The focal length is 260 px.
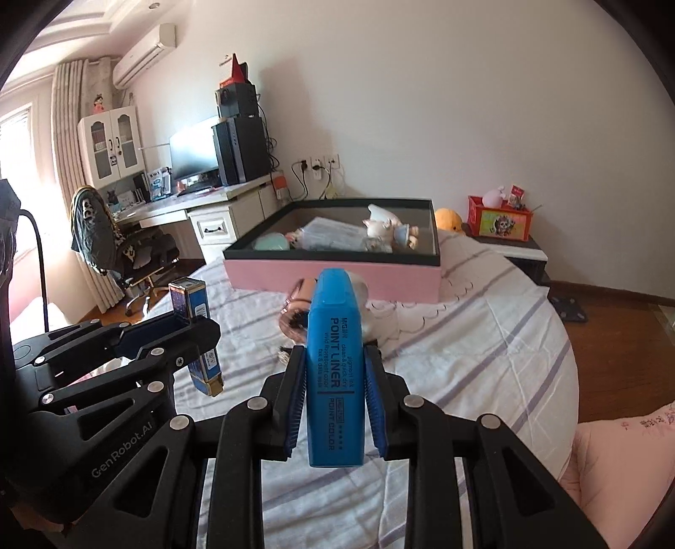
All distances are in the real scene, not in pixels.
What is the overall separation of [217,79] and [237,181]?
35.67 inches

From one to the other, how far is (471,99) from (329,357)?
4.956ft

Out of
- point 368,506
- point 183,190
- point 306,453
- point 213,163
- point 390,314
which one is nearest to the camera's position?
point 368,506

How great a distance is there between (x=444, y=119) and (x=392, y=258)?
128.4 centimetres

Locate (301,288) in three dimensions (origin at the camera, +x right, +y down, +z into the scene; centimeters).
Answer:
(-3.2, -0.1, 26.6)

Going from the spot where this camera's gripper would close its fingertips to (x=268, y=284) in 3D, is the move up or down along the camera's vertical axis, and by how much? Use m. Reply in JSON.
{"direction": "up", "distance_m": 0.042}

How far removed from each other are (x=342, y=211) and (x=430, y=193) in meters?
1.051

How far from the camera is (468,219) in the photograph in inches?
51.56

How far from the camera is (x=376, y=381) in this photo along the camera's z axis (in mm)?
91

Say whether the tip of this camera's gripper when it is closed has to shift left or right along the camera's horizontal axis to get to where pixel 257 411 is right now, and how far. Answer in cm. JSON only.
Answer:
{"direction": "left", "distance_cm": 2.5}

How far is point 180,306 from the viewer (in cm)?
13.8

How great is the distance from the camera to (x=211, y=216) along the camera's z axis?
1.153 m

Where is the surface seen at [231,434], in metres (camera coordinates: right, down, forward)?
(-0.029, 0.041, 0.062)

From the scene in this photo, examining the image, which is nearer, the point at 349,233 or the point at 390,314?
the point at 390,314

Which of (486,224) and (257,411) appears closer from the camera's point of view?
(257,411)

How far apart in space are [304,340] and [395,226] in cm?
21.8

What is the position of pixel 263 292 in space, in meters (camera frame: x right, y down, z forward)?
(-0.093, 0.004, 0.341)

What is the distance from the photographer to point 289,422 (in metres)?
0.073

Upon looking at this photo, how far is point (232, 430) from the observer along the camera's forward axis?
0.063m

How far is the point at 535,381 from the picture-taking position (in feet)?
0.538

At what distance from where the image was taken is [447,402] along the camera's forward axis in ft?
0.565

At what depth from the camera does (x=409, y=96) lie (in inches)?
41.33

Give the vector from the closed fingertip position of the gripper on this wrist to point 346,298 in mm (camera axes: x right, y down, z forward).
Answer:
(6, -32, 0)

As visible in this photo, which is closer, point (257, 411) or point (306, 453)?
point (257, 411)

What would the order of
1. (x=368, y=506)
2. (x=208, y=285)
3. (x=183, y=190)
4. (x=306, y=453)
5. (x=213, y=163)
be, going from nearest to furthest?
(x=368, y=506), (x=306, y=453), (x=208, y=285), (x=213, y=163), (x=183, y=190)

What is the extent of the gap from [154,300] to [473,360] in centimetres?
218.1

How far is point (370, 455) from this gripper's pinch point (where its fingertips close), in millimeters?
81
